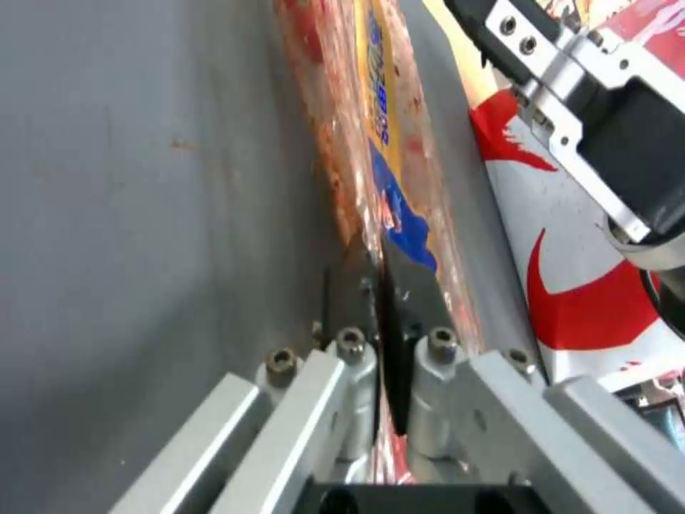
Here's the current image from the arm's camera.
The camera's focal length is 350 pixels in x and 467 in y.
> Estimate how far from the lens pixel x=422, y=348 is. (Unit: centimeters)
Estimated at 9.4 cm.
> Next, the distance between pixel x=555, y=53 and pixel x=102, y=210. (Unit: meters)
~0.165 m
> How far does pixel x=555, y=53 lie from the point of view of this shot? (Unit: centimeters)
About 13.3 cm from the camera.
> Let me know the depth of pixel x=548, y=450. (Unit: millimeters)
Depth: 61 mm.
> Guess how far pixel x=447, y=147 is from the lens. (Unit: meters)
I'd estimate 0.357 m.
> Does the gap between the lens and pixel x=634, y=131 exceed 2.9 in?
yes
